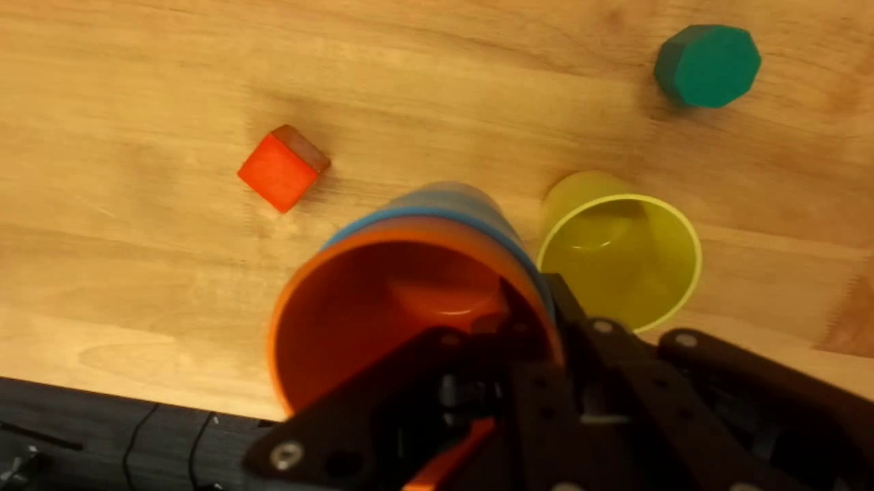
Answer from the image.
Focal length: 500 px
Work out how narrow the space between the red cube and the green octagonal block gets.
19.2 cm
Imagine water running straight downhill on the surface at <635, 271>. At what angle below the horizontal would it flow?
82 deg
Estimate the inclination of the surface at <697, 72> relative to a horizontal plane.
3 deg
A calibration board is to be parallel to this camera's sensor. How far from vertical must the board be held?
65 deg
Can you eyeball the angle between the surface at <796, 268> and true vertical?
90 deg
